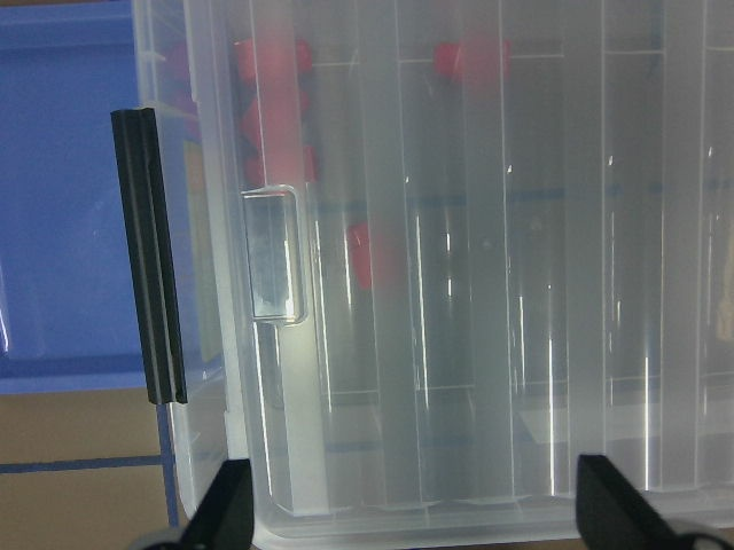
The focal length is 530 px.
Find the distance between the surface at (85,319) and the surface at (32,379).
About 7.0 cm, straight-line.
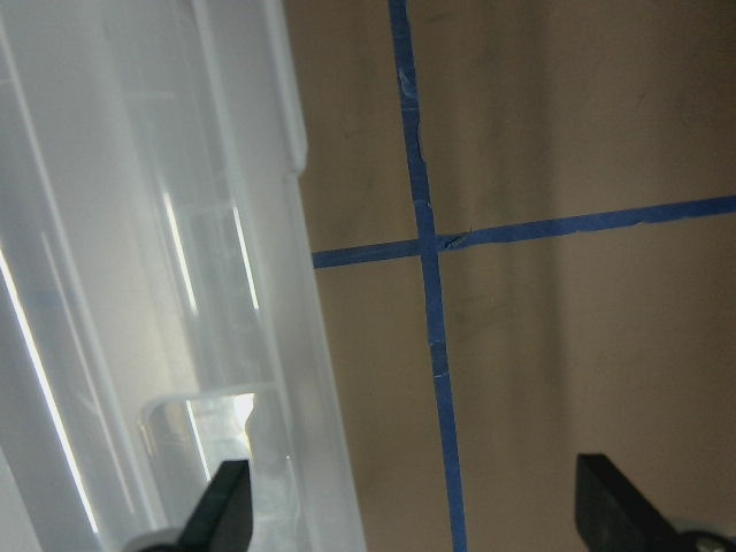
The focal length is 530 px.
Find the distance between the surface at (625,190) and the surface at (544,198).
About 4.5 cm, straight-line.
